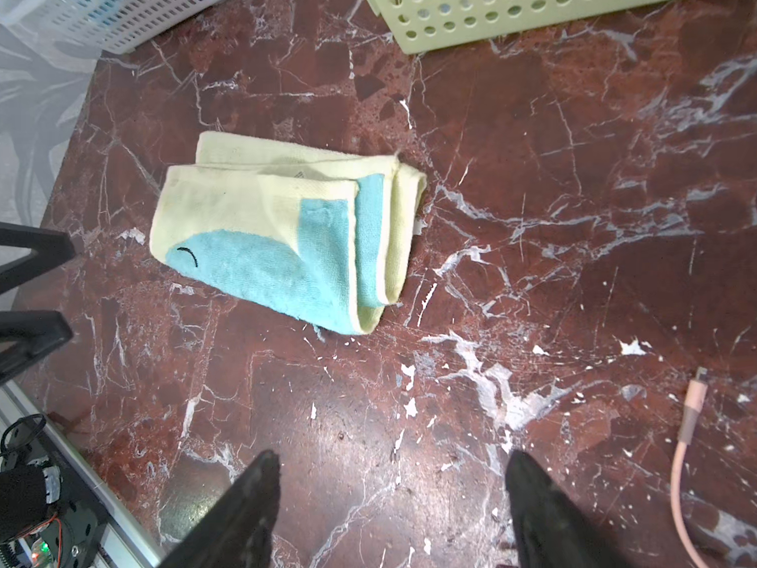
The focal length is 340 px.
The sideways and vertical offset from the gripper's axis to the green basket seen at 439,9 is 3.8 cm to the right and 13.4 cm up.
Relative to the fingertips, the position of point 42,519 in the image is lower.
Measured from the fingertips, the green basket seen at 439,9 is 26.3 cm away.
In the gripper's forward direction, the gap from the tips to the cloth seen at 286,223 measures 20.9 cm.
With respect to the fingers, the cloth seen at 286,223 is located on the left.
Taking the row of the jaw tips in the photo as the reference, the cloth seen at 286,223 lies above it.
